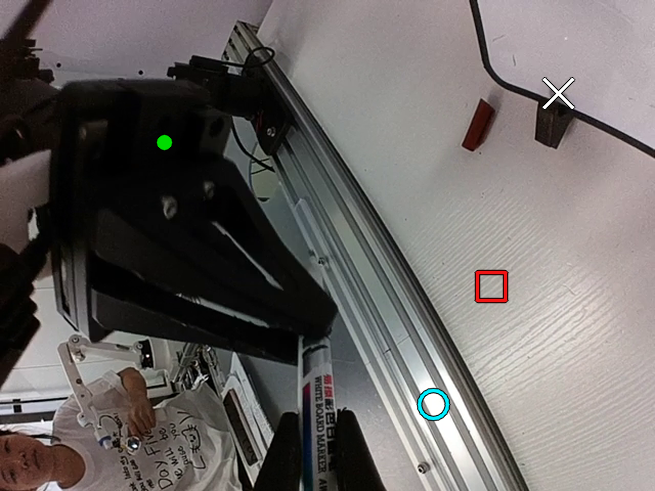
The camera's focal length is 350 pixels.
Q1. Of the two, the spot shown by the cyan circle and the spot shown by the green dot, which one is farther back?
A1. The spot shown by the cyan circle is the farther one.

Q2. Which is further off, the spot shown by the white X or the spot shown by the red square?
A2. The spot shown by the red square is deeper.

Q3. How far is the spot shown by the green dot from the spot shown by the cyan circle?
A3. Straight line: 288mm.

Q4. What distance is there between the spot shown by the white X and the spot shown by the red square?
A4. About 149mm.

